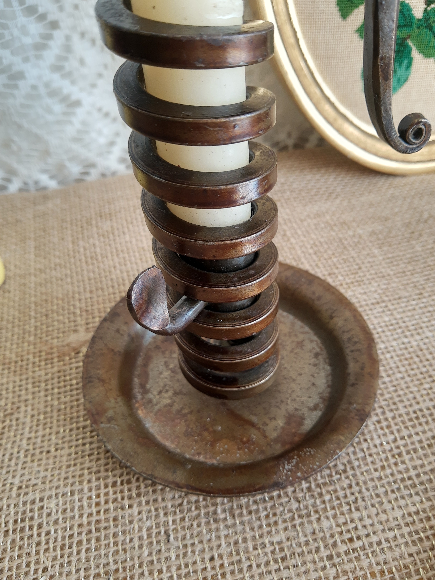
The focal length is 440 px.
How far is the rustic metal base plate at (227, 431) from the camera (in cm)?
16.1
